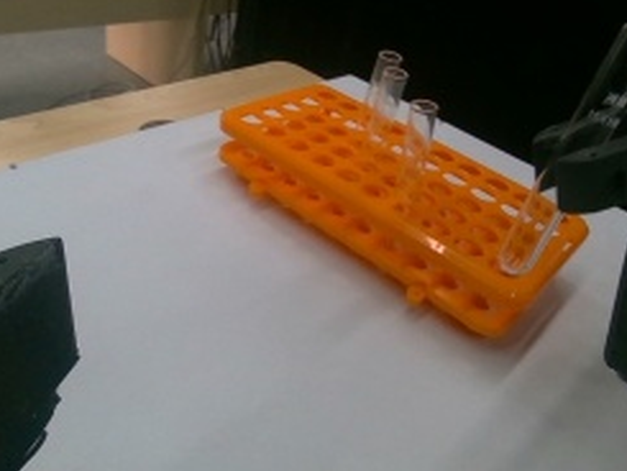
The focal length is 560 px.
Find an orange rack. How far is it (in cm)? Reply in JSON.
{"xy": [431, 236], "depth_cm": 32.4}
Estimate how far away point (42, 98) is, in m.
1.885
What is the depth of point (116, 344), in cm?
28.6
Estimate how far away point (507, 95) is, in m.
1.122
